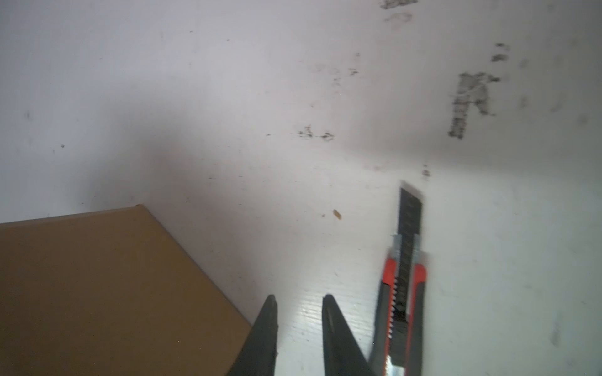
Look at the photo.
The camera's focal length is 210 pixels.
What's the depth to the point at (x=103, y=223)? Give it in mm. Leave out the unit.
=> 202
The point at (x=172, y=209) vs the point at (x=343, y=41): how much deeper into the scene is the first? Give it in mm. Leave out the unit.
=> 67
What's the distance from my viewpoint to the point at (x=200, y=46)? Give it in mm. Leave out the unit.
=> 227
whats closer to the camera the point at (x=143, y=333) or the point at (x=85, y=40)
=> point at (x=143, y=333)
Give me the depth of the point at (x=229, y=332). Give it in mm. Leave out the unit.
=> 200
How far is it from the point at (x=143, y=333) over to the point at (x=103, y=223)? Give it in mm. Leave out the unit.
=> 111
